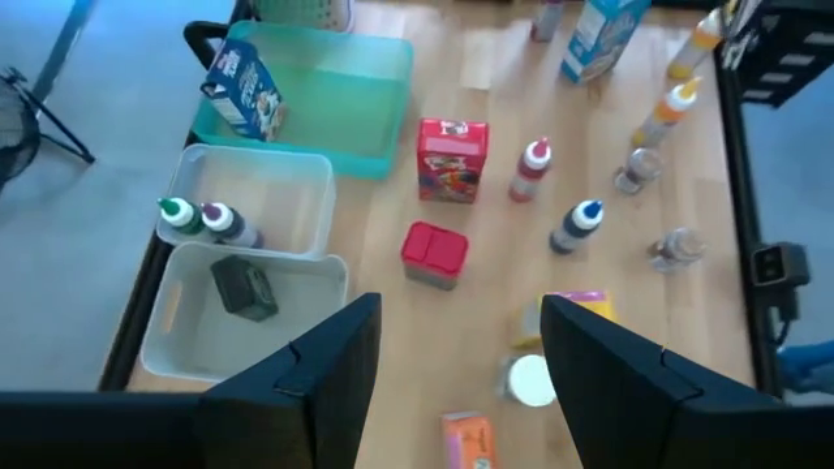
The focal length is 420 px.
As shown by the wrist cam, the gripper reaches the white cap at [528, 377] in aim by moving down.
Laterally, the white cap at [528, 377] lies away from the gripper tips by 8.6 cm to the right.
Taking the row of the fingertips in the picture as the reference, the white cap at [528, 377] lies below it.
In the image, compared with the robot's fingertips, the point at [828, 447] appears lower.
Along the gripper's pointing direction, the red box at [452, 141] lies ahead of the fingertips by 35.2 cm.
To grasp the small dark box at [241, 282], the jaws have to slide left.
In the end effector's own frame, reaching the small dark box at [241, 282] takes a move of 19.7 cm to the left, 13.6 cm down and 29.8 cm forward.
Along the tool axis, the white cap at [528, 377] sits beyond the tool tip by 21.7 cm.
